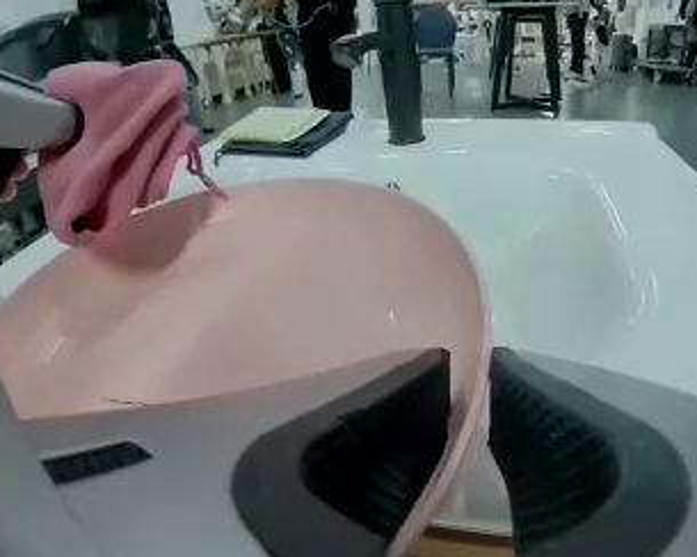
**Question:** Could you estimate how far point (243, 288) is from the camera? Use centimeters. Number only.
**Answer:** 21.6

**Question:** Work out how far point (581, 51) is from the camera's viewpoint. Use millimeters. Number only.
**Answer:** 2535

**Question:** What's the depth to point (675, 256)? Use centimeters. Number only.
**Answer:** 15.3

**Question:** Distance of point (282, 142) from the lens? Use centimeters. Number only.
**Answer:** 41.3

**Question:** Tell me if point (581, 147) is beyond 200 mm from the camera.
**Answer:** Yep

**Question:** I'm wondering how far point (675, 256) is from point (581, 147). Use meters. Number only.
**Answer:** 0.188

